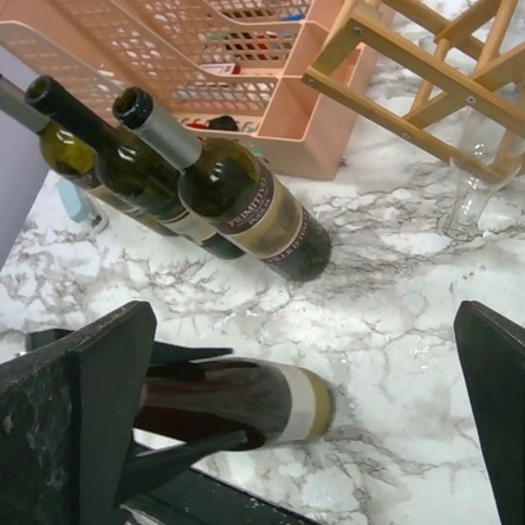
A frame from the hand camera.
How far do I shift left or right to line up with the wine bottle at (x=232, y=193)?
Approximately 70 mm left.
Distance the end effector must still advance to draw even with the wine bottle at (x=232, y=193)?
That'd be 224 mm.
